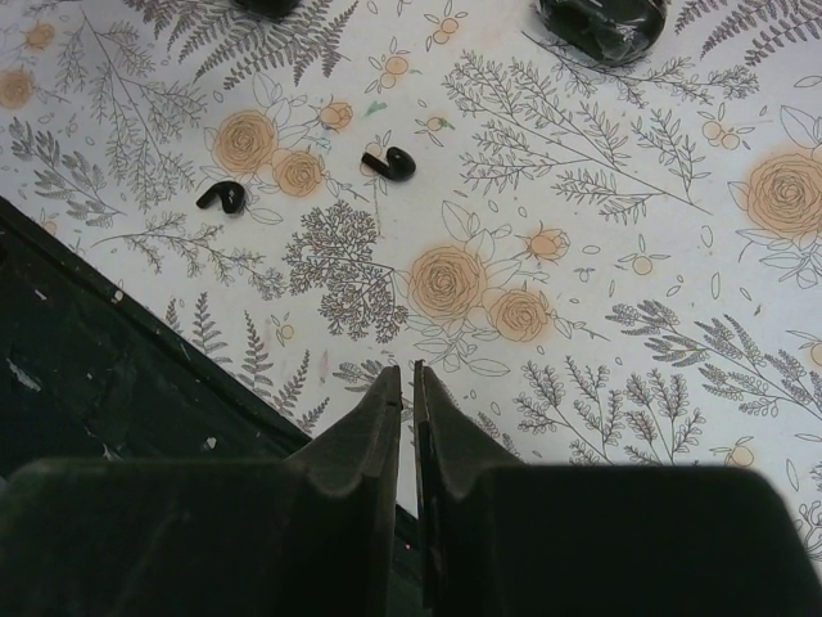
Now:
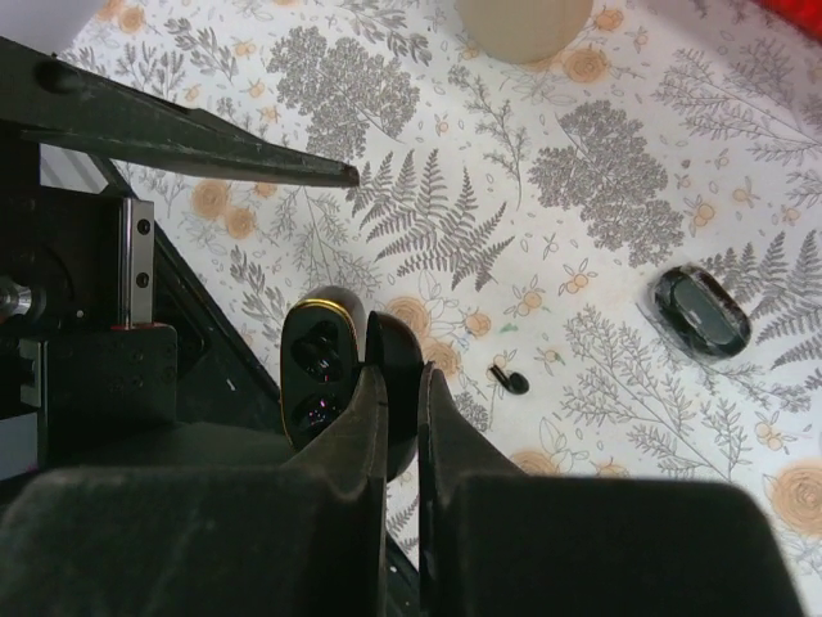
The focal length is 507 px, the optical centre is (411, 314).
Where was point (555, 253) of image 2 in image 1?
[411, 5]
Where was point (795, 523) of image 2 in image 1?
[782, 228]
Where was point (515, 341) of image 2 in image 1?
[387, 120]
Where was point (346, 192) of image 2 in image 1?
[142, 12]
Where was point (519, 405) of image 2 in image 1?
[410, 195]
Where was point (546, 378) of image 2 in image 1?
[435, 152]
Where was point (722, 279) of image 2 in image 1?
out of view
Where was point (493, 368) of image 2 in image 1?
[368, 160]
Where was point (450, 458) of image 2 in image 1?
on the gripper
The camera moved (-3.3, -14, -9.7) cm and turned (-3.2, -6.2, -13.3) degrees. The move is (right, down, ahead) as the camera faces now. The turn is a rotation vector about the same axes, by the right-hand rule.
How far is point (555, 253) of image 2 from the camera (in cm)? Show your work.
Same point in image 1: (411, 5)
Lens distortion: small
Without the rotation = (411, 5) rotated by (3.2, 6.2, 13.3) degrees = (545, -24)
Disparity in y = -24 − 253 = -277 px
Pixels from centre = -24 − 314 = -338 px
Depth = (focal length × move down − pixels from centre × move ahead) ÷ disparity = (507 × (-14) − (-338) × (-9.7)) ÷ (-277) = (-7098 − 3278.6) ÷ (-277) = -10376.6 ÷ (-277) = 37.5 cm
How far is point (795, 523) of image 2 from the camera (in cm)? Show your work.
Same point in image 1: (782, 228)
Lens distortion: small
Without the rotation = (782, 228) rotated by (3.2, 6.2, 13.3) degrees = (891, 293)
Disparity in y = 293 − 523 = -230 px
Pixels from centre = 293 − 314 = -21 px
Depth = (focal length × move down − pixels from centre × move ahead) ÷ disparity = (507 × (-14) − (-21) × (-9.7)) ÷ (-230) = (-7098 − 203.7) ÷ (-230) = -7301.7 ÷ (-230) = 31.7 cm
